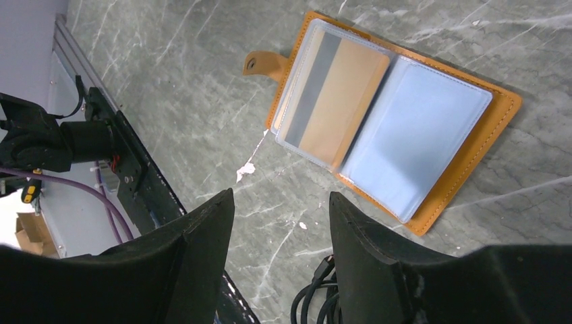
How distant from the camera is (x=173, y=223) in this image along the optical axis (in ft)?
0.32

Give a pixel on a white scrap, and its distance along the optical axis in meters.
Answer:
[245,170], 0.302 meters

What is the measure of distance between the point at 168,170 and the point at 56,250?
0.68m

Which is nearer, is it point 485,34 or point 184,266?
point 184,266

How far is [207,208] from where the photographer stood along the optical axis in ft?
0.37

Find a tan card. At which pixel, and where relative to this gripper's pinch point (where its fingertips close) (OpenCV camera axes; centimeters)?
(340, 100), offset (4.1, -6.1, 5.7)

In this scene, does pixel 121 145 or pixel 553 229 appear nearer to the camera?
pixel 553 229

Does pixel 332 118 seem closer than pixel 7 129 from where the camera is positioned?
Yes

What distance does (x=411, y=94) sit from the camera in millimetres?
184

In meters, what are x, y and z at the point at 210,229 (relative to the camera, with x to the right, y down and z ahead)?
(-0.029, 0.024, 0.104)

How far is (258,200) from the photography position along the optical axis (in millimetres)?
296

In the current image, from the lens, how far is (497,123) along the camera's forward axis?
16.3cm

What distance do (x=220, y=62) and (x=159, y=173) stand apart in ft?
0.64

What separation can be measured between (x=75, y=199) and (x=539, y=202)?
0.79 metres

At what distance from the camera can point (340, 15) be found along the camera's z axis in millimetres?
218

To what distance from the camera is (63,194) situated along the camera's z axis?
69.5cm

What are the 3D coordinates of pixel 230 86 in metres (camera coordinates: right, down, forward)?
(-0.062, -0.076, 0.299)

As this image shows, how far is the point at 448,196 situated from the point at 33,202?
109.4 cm

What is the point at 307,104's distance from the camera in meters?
0.22
